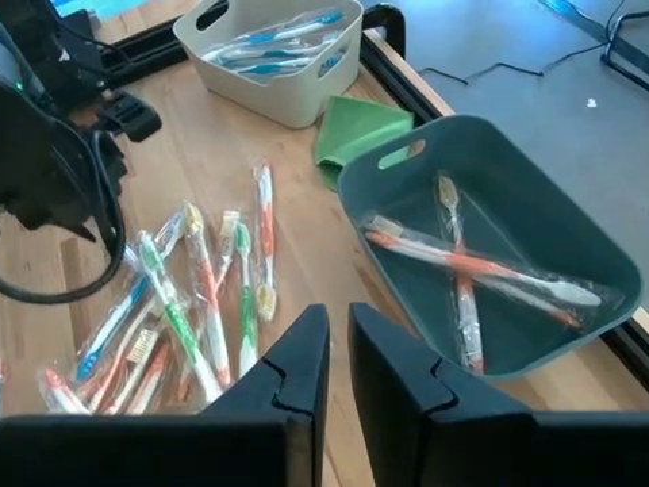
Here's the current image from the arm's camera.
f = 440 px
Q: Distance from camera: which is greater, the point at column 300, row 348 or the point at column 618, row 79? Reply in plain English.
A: Seen from the camera, of the point at column 300, row 348 and the point at column 618, row 79 the further one is the point at column 618, row 79.
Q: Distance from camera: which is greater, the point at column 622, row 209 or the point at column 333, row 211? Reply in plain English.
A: Seen from the camera, of the point at column 622, row 209 and the point at column 333, row 211 the further one is the point at column 622, row 209.
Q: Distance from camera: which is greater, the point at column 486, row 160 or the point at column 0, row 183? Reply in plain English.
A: Seen from the camera, of the point at column 486, row 160 and the point at column 0, row 183 the further one is the point at column 486, row 160.
